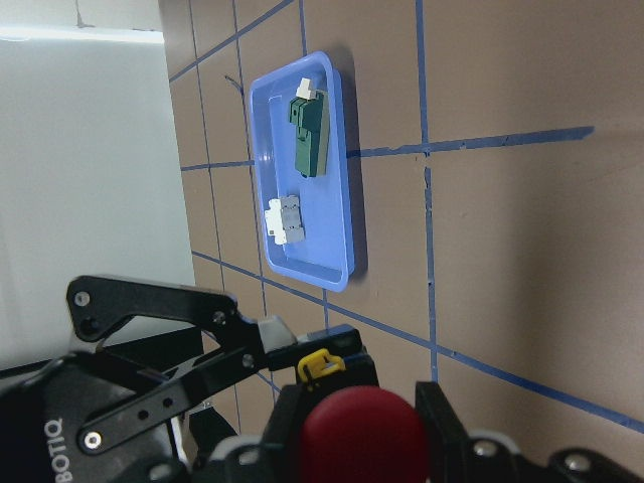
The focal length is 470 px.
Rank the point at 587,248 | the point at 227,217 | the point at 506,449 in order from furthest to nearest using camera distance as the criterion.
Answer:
the point at 227,217, the point at 587,248, the point at 506,449

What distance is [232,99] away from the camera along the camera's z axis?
2.991 ft

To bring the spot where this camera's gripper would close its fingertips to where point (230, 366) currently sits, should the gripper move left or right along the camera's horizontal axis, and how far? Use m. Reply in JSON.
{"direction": "left", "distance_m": 0.054}

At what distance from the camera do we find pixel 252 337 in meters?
0.21

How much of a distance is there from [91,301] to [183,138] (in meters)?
1.05

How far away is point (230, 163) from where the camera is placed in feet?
3.17

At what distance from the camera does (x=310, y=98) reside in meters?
0.62

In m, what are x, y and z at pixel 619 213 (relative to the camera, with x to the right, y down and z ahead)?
(0.227, -0.022, 0.357)

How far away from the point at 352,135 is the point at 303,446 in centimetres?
52.8

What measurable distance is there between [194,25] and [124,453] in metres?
1.01

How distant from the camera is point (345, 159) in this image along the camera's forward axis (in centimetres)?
62.8

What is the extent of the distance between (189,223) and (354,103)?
2.573ft

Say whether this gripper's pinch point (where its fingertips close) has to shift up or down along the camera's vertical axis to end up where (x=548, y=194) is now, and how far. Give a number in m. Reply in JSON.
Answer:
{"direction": "up", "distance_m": 0.099}

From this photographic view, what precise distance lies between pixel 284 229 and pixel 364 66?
0.945 feet

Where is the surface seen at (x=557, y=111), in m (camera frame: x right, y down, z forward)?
(0.192, -0.108, 0.383)

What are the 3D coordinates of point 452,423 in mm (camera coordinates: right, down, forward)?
(35, 49, 127)

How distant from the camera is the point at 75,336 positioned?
206 mm

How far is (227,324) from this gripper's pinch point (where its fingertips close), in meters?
0.08

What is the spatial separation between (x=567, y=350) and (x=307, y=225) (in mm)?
425

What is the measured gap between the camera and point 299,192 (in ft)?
2.44

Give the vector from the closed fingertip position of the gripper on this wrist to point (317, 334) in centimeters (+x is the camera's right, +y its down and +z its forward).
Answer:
(-1.5, -1.9, 3.8)

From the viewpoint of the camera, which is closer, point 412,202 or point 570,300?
point 570,300

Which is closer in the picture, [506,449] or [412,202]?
[506,449]

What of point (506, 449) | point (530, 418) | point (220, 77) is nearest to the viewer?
point (506, 449)

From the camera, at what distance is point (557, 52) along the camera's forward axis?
0.38m

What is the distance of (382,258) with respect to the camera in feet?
1.97

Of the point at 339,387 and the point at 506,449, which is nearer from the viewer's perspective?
the point at 506,449
